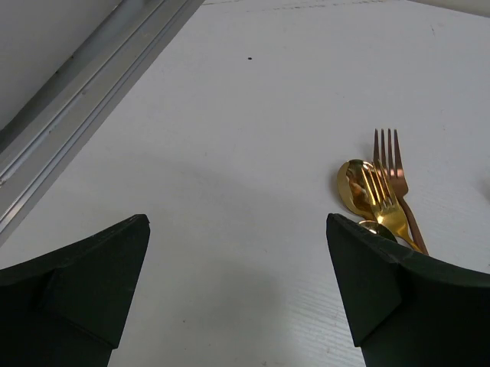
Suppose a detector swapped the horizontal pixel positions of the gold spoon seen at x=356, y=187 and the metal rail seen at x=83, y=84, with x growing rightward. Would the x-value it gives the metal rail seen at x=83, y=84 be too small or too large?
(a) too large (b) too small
a
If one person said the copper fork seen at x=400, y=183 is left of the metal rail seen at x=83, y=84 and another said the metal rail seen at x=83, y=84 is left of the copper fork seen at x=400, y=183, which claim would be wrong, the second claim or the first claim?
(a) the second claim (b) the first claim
b
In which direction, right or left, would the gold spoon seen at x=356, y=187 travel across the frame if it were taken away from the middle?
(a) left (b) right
b
